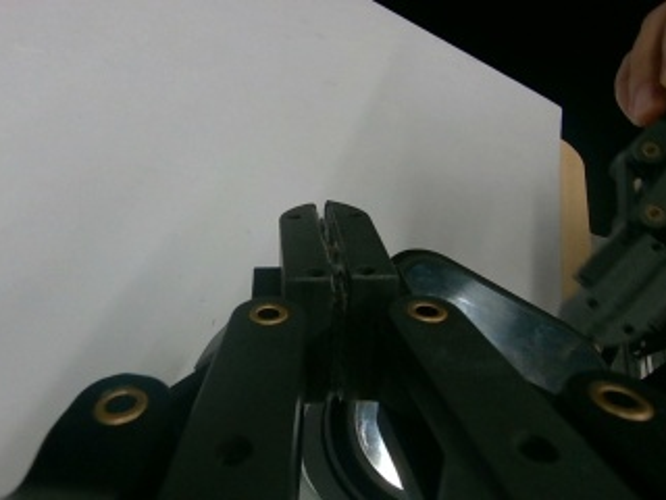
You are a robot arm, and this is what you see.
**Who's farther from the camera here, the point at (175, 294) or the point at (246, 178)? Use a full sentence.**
From the camera's viewpoint, the farther of the point at (175, 294) and the point at (246, 178) is the point at (246, 178).

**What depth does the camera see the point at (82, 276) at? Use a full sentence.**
The point at (82, 276) sits 17.5 cm from the camera.

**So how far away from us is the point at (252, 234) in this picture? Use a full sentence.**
The z-distance from the camera to the point at (252, 234) is 22.5 cm.

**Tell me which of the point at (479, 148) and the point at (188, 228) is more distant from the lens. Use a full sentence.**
Between the point at (479, 148) and the point at (188, 228), the one lying at greater depth is the point at (479, 148).

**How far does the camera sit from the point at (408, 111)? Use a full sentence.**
From the lens, the point at (408, 111) is about 34.6 cm away.

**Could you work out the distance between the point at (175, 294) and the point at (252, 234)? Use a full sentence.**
distance from the point at (175, 294) to the point at (252, 234) is roughly 5.2 cm

